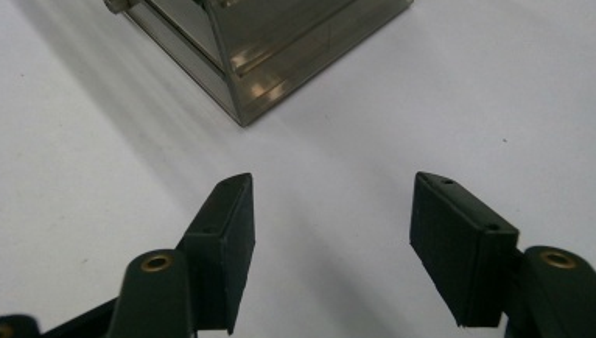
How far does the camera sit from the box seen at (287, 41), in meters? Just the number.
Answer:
0.150
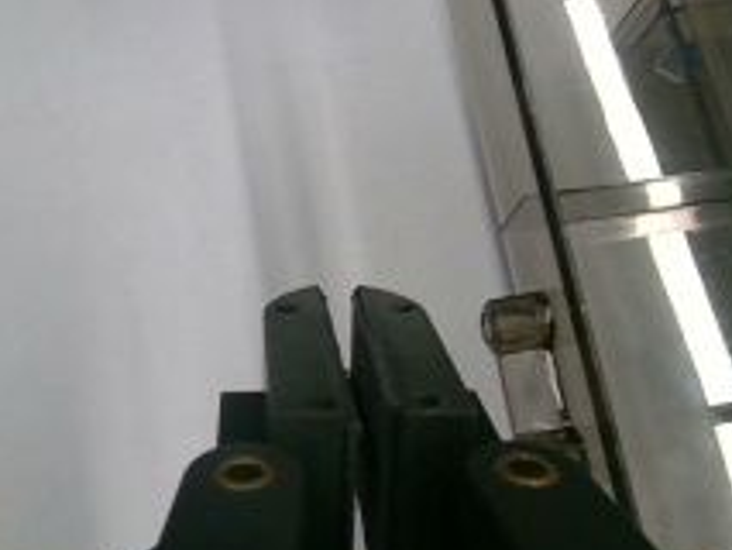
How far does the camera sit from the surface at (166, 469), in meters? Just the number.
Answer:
0.201
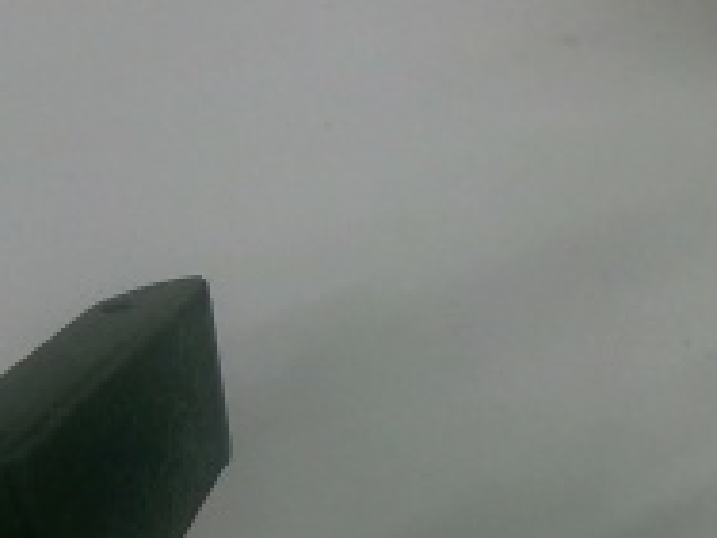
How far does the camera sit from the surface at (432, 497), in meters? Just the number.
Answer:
0.131
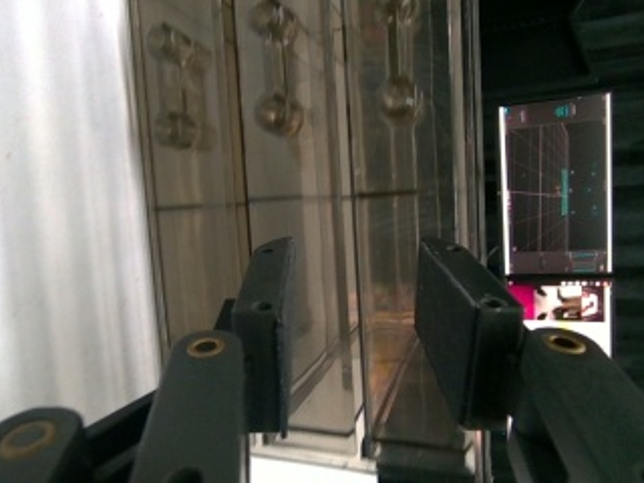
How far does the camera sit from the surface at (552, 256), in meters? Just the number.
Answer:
1.412
